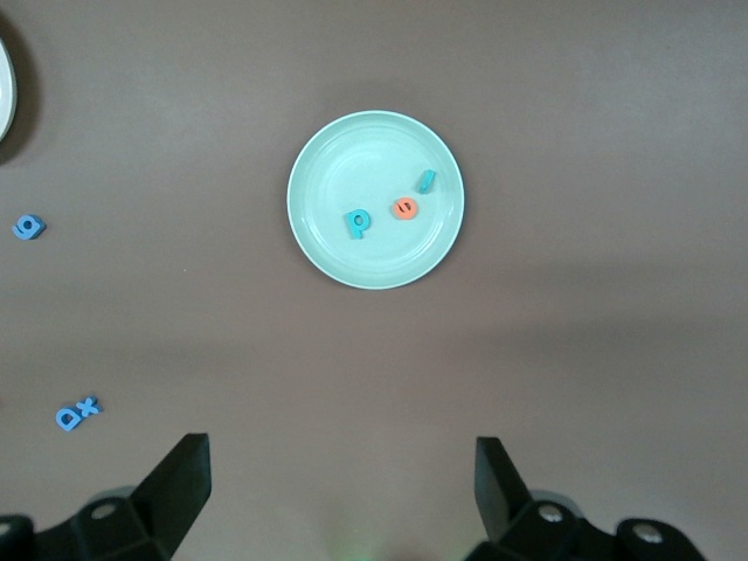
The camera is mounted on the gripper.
Question: How far to the left or right of where the gripper is pointing is the blue plate at (x=372, y=158) (cm)? Roughly is fine.
Answer: Right 1cm

Question: Tell me whether the jaws would still fall short of the blue plate at (x=372, y=158) once pushed 20cm along their axis.
[A] Yes [B] No
Answer: A

